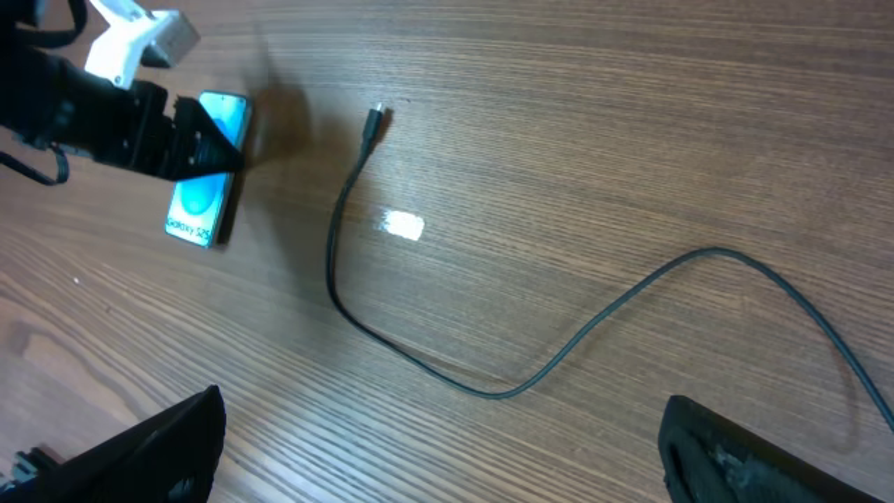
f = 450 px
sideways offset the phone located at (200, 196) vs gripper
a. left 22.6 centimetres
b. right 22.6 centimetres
a
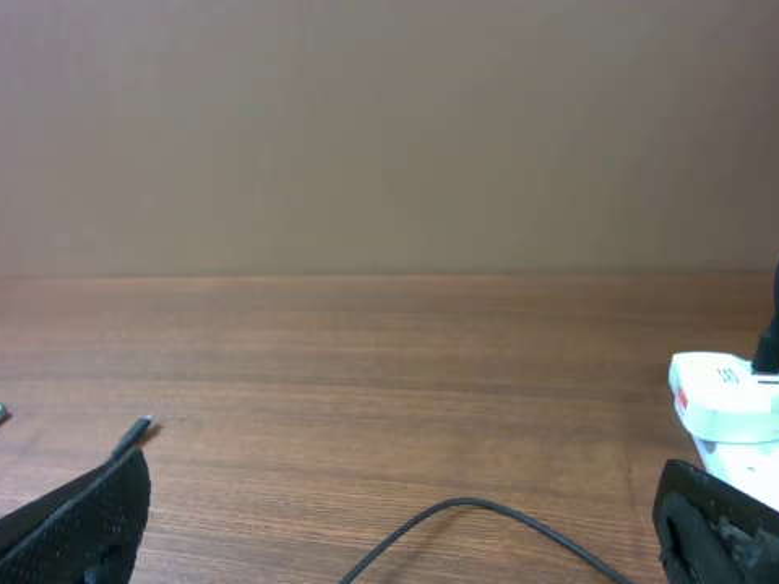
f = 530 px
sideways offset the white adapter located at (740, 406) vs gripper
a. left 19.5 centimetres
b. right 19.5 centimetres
b
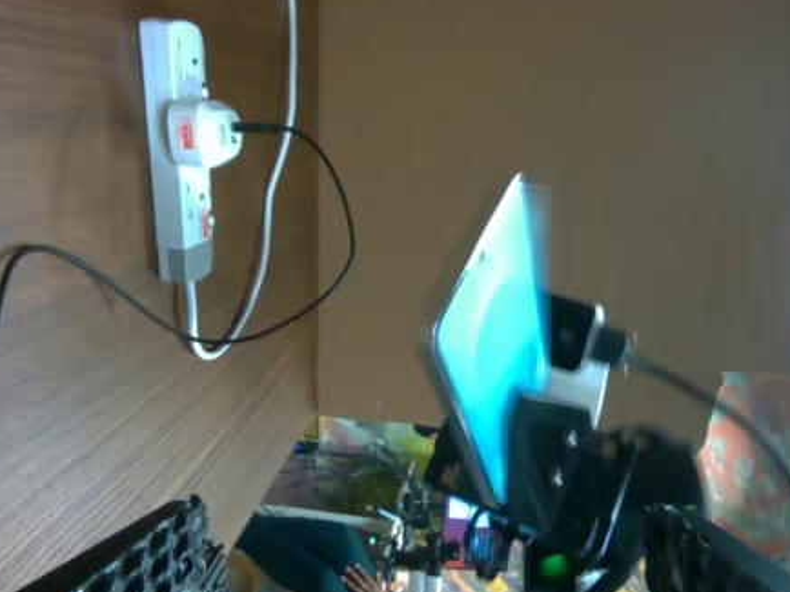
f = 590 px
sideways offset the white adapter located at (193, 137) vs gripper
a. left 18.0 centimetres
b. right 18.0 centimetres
a
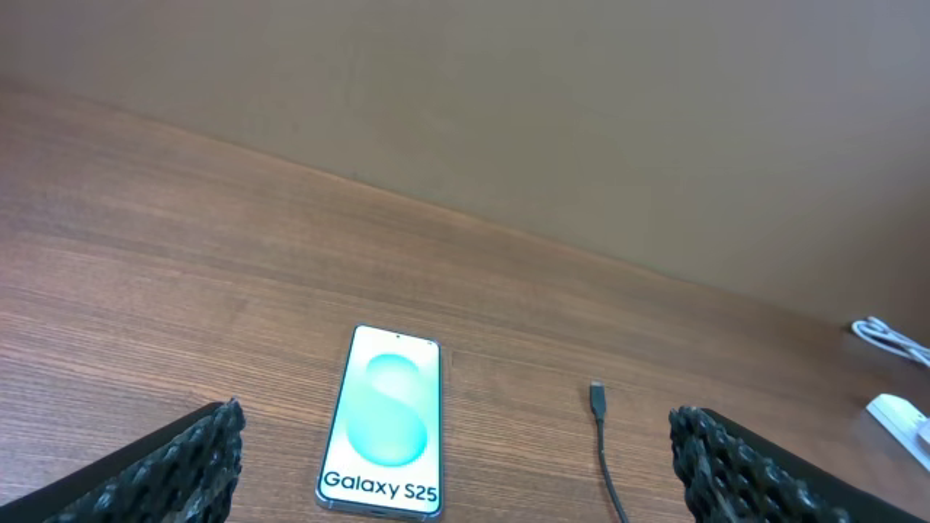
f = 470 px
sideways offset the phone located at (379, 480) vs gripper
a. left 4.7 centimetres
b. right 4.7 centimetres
a
